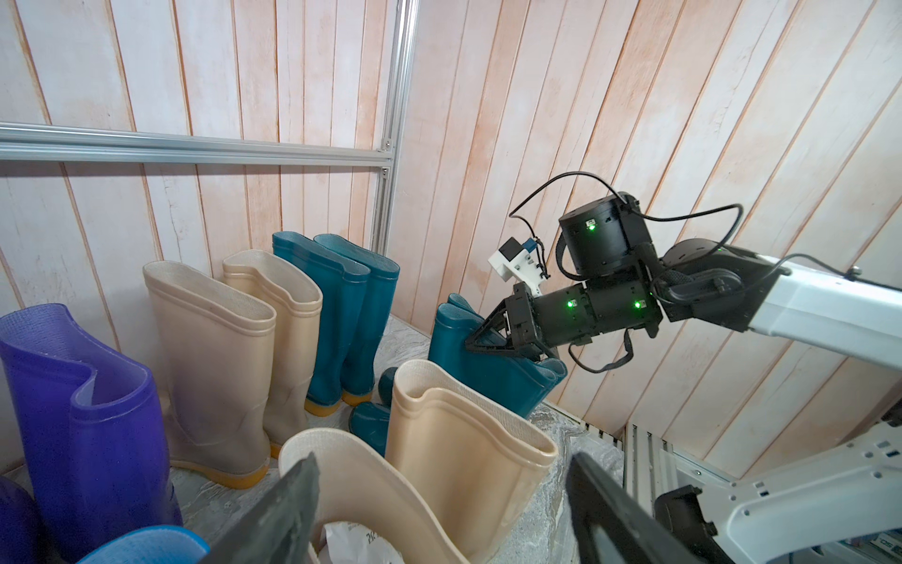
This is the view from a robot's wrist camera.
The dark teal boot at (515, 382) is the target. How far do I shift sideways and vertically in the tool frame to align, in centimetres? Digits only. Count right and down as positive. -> [8.5, 17.3]
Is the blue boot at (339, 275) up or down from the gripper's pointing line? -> down
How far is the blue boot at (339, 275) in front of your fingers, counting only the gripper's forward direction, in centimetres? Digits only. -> 34.2
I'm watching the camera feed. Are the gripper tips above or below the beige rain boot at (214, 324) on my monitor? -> below
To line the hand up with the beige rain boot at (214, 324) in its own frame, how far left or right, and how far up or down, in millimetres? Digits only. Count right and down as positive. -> [-235, 89]
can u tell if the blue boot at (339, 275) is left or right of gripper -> left
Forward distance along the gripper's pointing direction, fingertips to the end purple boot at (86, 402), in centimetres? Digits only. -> 9.9
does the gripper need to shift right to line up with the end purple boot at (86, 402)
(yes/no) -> no
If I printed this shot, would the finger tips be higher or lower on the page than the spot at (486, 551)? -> higher
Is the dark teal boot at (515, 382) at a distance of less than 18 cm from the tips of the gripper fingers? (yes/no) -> no
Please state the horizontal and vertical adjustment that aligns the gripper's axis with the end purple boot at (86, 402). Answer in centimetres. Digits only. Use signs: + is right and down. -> [-24.6, 7.5]
